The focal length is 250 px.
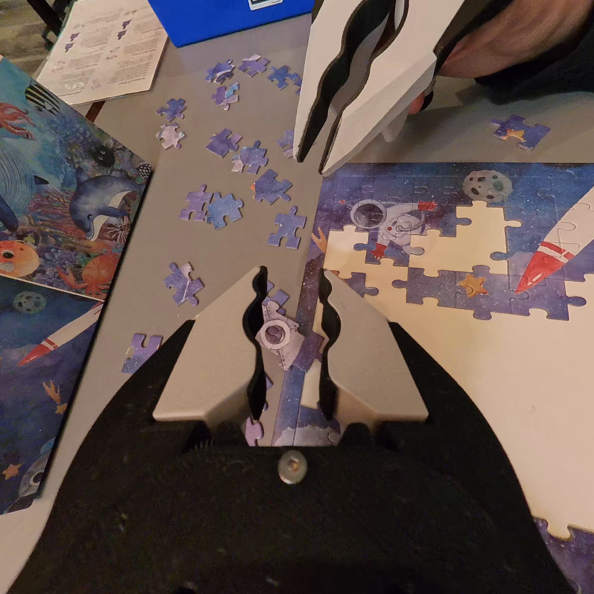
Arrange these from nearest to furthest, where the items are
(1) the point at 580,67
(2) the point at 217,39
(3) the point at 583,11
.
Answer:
(3) the point at 583,11
(1) the point at 580,67
(2) the point at 217,39

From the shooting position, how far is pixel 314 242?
205mm

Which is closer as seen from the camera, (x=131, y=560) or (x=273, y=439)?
(x=131, y=560)

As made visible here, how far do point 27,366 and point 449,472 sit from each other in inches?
10.11

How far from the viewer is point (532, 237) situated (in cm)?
17.4

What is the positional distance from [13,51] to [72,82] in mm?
3126

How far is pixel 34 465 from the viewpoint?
0.176 m

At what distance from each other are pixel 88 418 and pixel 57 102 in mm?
255

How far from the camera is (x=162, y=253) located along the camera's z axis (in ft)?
0.756

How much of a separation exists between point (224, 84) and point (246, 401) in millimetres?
369

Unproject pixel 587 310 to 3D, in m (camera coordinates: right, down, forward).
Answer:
(0.180, 0.009, 0.155)

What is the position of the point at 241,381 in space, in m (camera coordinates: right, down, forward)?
(-0.016, 0.024, 0.072)

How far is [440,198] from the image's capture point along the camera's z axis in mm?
197

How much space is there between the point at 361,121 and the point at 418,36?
38 mm

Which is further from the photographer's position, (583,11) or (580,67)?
(580,67)

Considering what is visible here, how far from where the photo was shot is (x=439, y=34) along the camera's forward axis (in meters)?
0.106

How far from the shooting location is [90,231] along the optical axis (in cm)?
21.6

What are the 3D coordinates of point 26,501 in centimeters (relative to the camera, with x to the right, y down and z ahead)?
(-18.6, 14.0, 17.1)

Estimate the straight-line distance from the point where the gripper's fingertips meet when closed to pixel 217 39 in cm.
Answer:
38.3

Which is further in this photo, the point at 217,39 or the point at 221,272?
the point at 217,39

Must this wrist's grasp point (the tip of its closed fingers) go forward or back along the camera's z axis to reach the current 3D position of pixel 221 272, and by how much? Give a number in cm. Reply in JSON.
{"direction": "forward", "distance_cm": 6.0}

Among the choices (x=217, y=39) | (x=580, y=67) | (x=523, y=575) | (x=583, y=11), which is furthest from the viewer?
(x=217, y=39)

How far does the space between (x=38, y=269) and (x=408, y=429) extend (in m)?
0.260

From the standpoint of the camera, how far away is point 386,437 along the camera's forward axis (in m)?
0.063

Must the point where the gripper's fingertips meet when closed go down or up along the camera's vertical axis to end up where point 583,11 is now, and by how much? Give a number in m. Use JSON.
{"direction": "up", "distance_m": 0.164}

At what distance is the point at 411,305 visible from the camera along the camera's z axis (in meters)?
0.175

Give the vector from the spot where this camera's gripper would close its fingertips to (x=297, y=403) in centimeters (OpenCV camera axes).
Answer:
(0.0, 8.6, 1.6)
